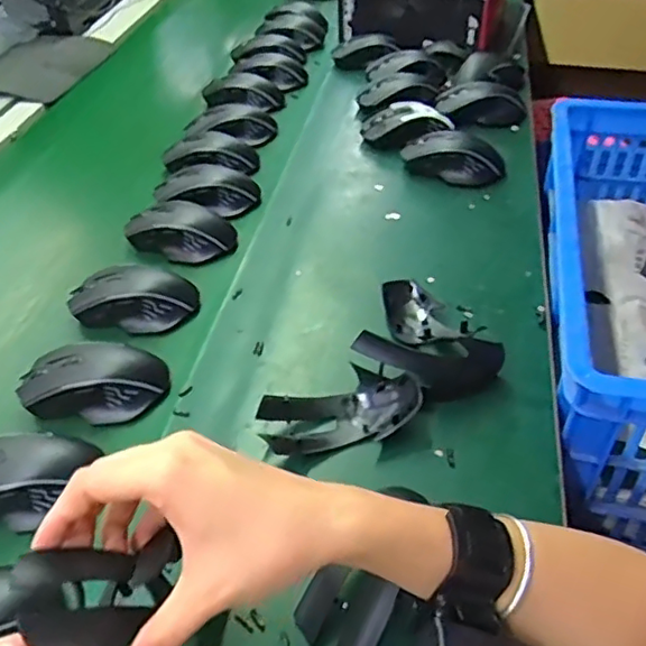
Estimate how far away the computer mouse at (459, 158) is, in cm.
77.4
